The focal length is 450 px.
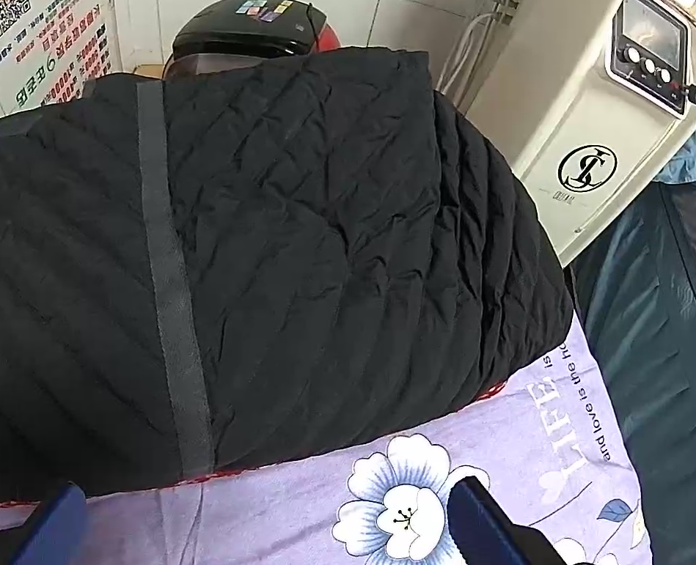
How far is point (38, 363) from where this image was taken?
135 mm

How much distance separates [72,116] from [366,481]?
11.01 inches

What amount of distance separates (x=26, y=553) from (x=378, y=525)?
0.25 metres

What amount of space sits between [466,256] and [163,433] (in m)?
0.18

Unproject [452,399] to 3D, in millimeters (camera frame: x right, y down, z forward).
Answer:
(53, 56, 215)

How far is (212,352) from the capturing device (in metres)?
0.16

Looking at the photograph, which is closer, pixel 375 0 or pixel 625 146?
pixel 625 146

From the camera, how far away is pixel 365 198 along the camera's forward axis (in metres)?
0.22

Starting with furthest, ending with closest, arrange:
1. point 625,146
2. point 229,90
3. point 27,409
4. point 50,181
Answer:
point 625,146 > point 229,90 > point 50,181 > point 27,409

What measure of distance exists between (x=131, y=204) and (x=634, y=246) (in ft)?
4.57

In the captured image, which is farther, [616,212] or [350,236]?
[616,212]

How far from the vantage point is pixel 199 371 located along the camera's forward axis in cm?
15.4

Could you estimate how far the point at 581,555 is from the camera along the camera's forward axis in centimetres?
28.7

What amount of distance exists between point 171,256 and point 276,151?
0.07 m

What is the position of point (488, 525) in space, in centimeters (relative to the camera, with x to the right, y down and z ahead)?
(3.3, 5.0, 8.4)

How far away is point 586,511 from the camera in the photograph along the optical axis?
1.021 feet

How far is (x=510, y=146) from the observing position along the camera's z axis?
932 mm

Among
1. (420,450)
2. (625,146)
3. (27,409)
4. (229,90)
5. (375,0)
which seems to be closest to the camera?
(27,409)

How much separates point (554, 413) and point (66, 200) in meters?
0.38

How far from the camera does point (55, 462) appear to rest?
136 millimetres

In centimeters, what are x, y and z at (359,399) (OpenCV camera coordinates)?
(0.5, 4.8, 18.5)

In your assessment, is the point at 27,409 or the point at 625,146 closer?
the point at 27,409

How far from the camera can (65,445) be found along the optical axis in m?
0.14
